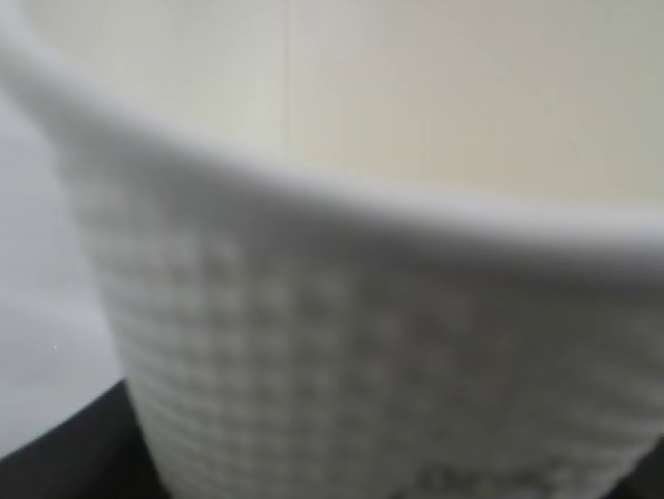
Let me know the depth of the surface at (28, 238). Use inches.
Maybe 10.6 inches.
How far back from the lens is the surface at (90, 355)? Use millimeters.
Depth: 224 millimeters.
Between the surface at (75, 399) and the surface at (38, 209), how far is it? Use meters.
Just about 0.126 meters.
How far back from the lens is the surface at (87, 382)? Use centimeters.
21.4 centimeters from the camera.
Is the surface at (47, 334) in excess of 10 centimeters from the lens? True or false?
true
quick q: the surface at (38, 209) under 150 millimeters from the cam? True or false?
false
